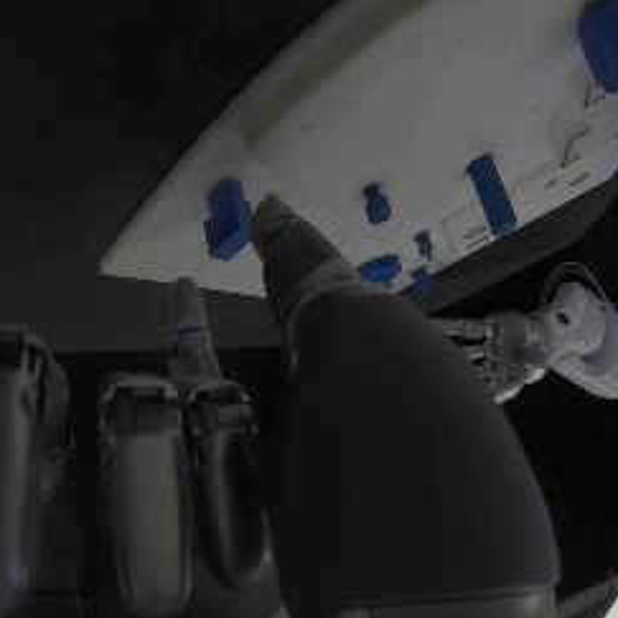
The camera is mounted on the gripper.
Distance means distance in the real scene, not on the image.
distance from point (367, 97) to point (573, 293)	46.2 centimeters.
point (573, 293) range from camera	41.3 centimeters.
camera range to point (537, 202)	31.2 centimeters.
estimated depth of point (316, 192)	16.7 centimeters.
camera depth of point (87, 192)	13.4 centimeters.
